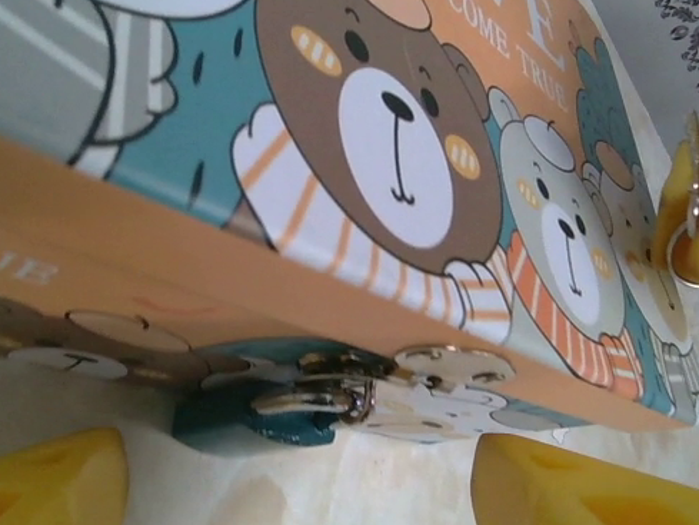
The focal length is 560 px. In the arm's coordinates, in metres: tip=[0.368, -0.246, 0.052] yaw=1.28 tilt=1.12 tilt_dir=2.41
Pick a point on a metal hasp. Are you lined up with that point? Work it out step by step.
Metal hasp: pixel (455, 371)
Going straight down, the gripper lands at: (185, 479)
Offset right in the picture ≈ 0.011 m
Offset up in the picture ≈ 0.013 m
Picture right, in the arm's axes = (cos(yaw), sin(yaw)) = (cos(1.28), sin(1.28)) = (0.287, 0.958)
Picture up, in the arm's axes = (-sin(yaw), cos(yaw)) = (-0.958, 0.287)
Move = offset right · picture right + offset up · picture up = 0.011 · (0.287, 0.958) + 0.013 · (-0.958, 0.287) = (-0.009, 0.014) m
New position = tip + move = (0.368, -0.246) + (-0.009, 0.014) = (0.359, -0.232) m
Distance to move = √((-0.009)² + 0.014²) = 0.017 m
Lined up (within 0.02 m)? 0.017 < 0.02, so yes
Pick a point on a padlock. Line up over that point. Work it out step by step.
Padlock: pixel (233, 427)
Going straight down, the gripper lands at: (185, 479)
Offset right in the picture ≈ -0.004 m
Offset up in the picture ≈ 0.007 m
Picture right, in the arm's axes = (cos(yaw), sin(yaw)) = (cos(1.28), sin(1.28)) = (0.287, 0.958)
Picture up, in the arm's axes = (-sin(yaw), cos(yaw)) = (-0.958, 0.287)
Move = offset right · picture right + offset up · picture up = -0.004 · (0.287, 0.958) + 0.007 · (-0.958, 0.287) = (-0.008, -0.002) m
New position = tip + move = (0.368, -0.246) + (-0.008, -0.002) = (0.360, -0.248) m
Distance to move = √((-0.008)² + (-0.002)²) = 0.008 m
Lined up already (within 0.02 m)? 0.008 < 0.02, so yes
